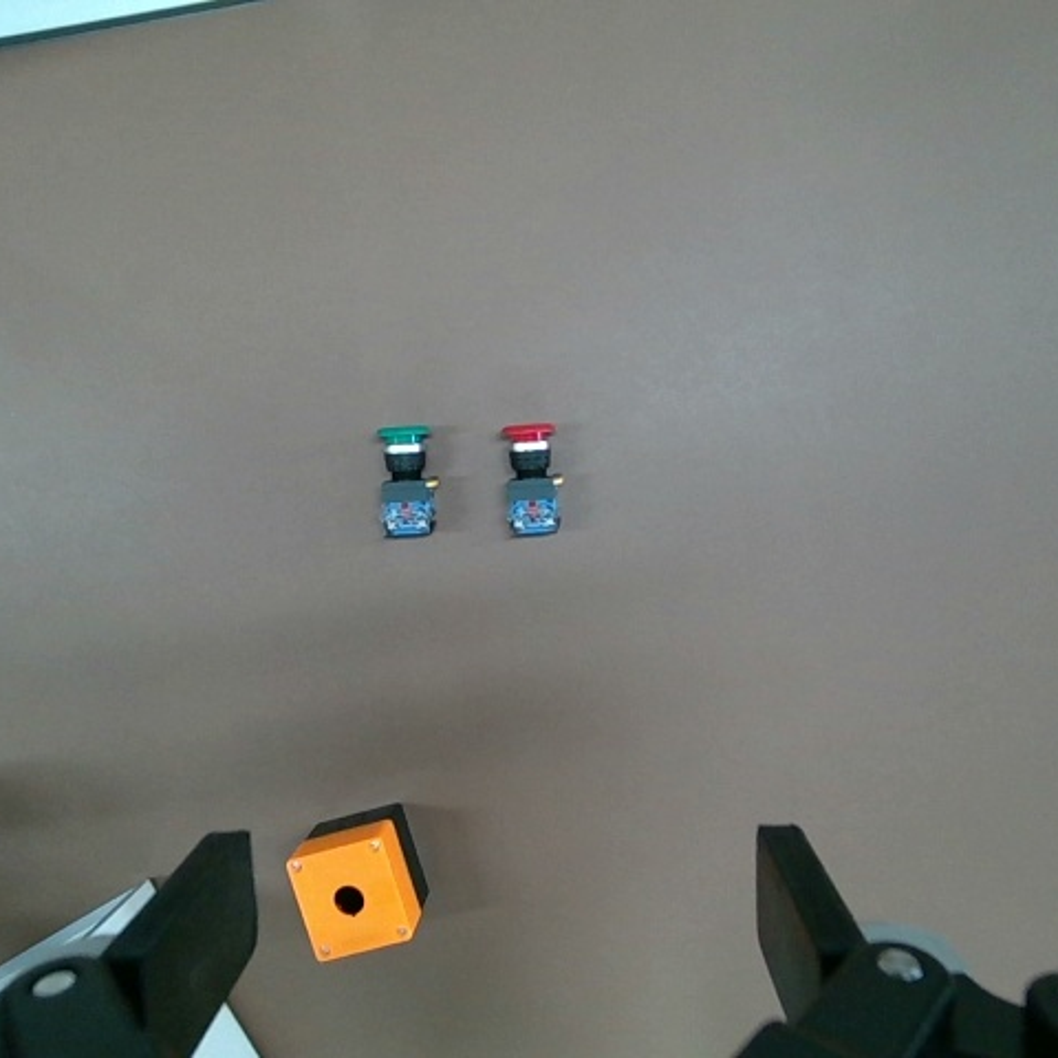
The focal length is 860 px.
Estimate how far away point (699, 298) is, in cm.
61.2
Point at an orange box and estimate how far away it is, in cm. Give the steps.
Pixel: (360, 880)
Opposite edges: (339, 820), (377, 946)
Span in pixels = sqrt((377 - 339)**2 + (946 - 820)**2) = 132 px
Actual span ~ 9.4 cm
Distance = focal length * actual span / span in pixels = 860 * 9.4 / 132 = 61.2 cm
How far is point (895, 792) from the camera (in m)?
0.64
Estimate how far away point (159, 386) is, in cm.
63.6
